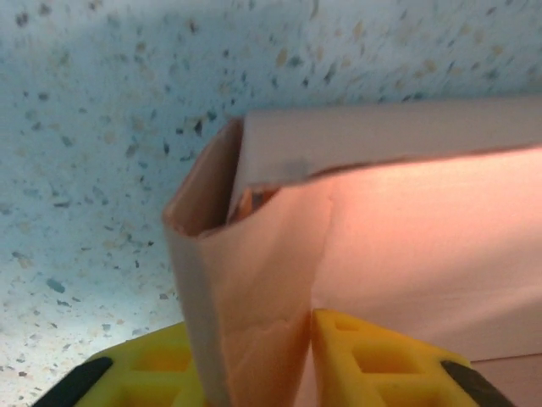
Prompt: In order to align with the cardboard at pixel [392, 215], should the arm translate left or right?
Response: Right.

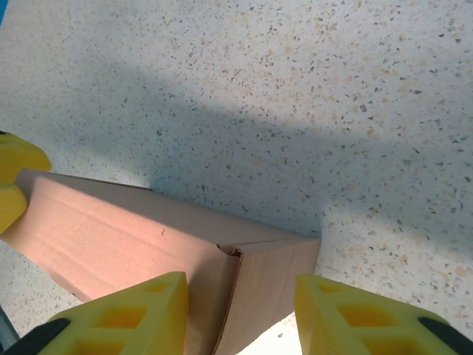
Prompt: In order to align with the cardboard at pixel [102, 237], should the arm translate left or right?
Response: Left.

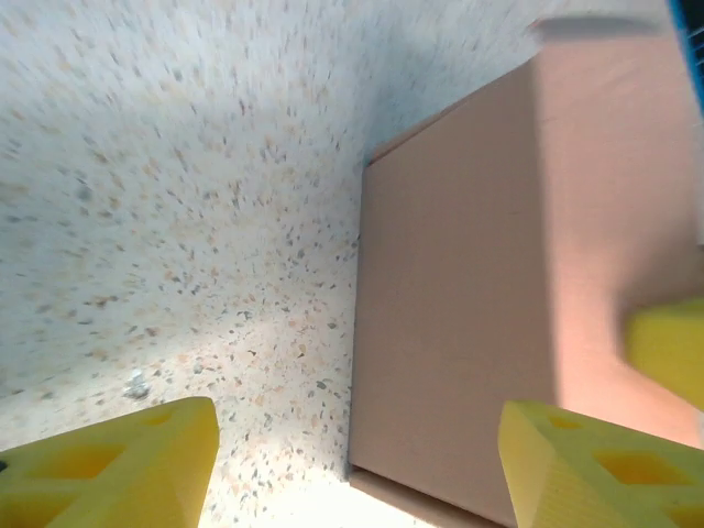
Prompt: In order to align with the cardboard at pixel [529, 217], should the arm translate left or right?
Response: Right.

